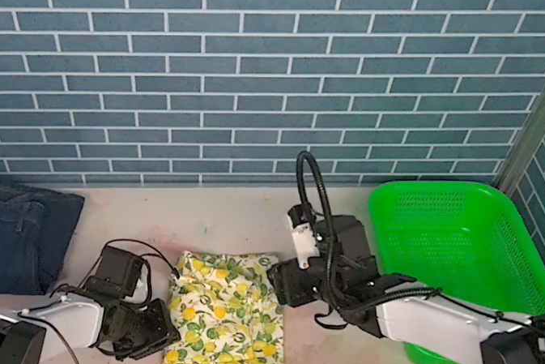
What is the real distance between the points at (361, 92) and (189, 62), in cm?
32.3
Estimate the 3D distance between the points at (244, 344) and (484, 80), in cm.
64.8
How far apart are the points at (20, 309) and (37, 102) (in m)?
0.637
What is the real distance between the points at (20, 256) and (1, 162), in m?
0.304
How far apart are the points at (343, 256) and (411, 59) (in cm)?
48.3
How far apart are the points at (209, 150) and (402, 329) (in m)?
0.634
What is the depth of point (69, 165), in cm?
124.3
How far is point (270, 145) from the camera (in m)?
1.202
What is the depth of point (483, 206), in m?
1.129
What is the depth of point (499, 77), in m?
1.082
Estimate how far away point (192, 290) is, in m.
1.023
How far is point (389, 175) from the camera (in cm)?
126.2
